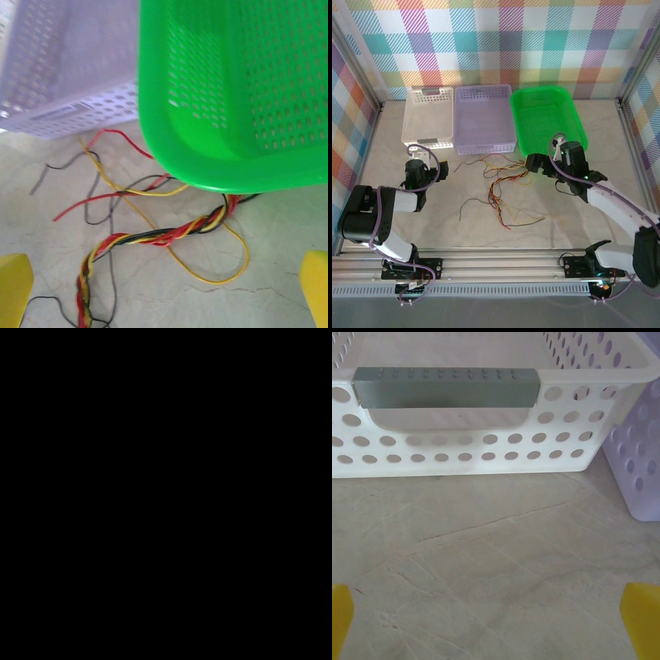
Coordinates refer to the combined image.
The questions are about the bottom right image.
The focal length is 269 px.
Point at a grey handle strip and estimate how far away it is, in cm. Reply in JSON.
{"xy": [445, 388], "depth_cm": 11.5}
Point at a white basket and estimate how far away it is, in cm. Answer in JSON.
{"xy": [474, 455], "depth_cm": 16.8}
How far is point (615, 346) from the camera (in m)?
0.151
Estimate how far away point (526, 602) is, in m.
0.141
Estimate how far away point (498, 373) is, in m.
0.115
